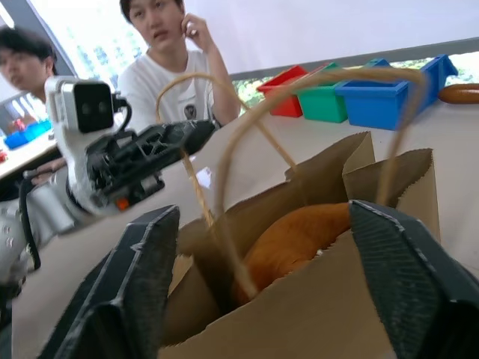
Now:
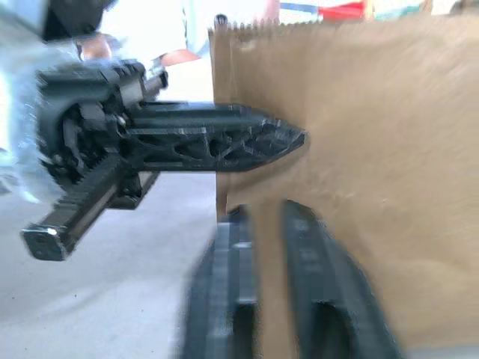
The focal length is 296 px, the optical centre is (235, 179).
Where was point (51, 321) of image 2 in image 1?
out of view
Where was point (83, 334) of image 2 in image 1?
out of view
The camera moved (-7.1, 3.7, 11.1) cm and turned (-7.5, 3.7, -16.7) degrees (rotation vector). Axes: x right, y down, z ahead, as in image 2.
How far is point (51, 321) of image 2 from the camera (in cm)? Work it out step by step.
In image 1: out of view, so can't triangulate
Estimated depth ≈ 17.1 cm
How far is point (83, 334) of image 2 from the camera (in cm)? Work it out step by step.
In image 1: out of view, so can't triangulate
Estimated depth ≈ 16.3 cm
